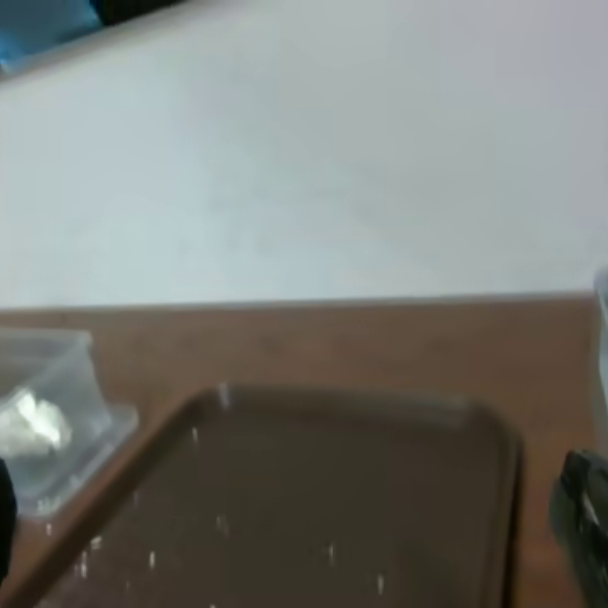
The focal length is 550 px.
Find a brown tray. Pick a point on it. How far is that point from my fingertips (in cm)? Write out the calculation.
Where the fingertips would meet: at (272, 503), depth ≈ 9.5 cm
Brown tray: at (328, 490), depth ≈ 40.1 cm
Forward = object depth − fingertip depth = 40.1 − 9.5 = 30.6 cm
Right of the fingertips ≈ 4.0 cm
Down from the fingertips ≈ 10.3 cm
Distance = √(forward² + right² + down²) = √(30.6² + 4.0² + 10.3²) = 32.5 cm
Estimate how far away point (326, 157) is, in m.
0.62
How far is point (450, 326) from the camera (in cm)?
57.4
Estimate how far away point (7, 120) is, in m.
0.80
